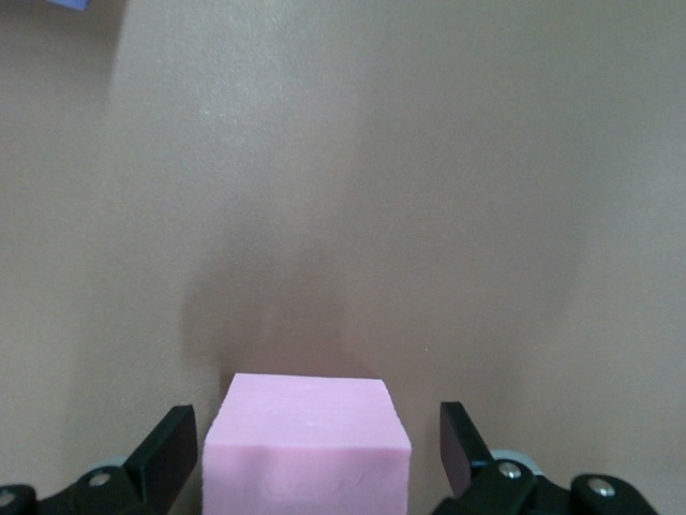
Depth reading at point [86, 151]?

around 16.2 cm

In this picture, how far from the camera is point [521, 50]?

around 17.6 cm

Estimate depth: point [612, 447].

around 19.3 cm

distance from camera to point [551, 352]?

around 18.6 cm

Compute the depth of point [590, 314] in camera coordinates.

around 18.7 cm

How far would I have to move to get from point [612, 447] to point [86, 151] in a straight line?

around 26.4 cm

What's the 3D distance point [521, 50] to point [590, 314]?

around 12.0 cm

